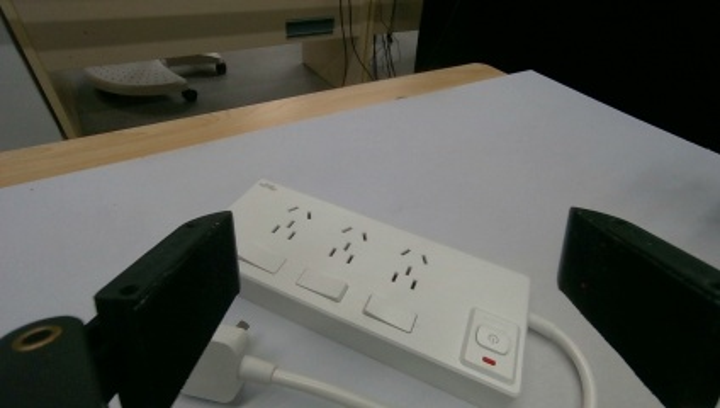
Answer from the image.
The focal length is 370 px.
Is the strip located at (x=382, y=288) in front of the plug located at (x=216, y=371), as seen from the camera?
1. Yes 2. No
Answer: 2
